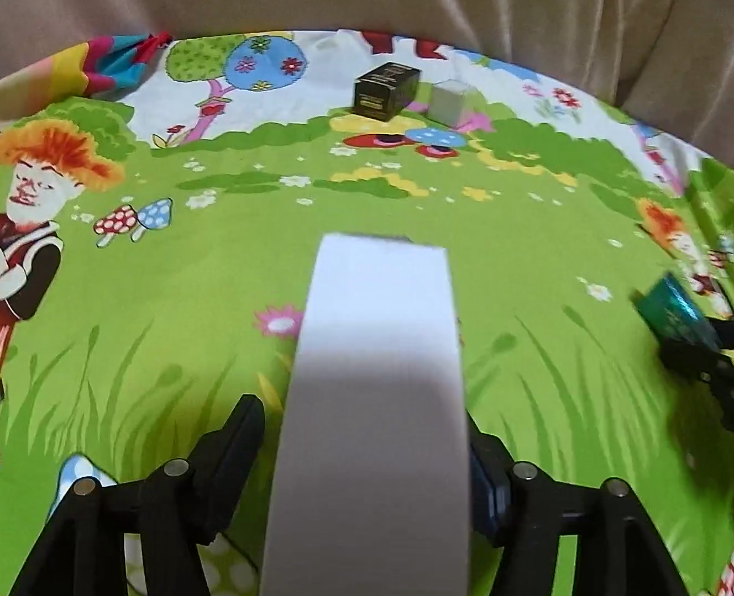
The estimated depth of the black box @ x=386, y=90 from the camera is 0.262 m.
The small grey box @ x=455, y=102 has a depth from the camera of 0.275 m.
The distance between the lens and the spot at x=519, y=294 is 0.169 m.
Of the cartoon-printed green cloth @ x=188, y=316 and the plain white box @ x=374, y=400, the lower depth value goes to the plain white box.
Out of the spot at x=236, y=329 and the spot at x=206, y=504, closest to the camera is the spot at x=206, y=504.
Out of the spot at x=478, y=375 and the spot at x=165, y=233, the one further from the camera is the spot at x=165, y=233.
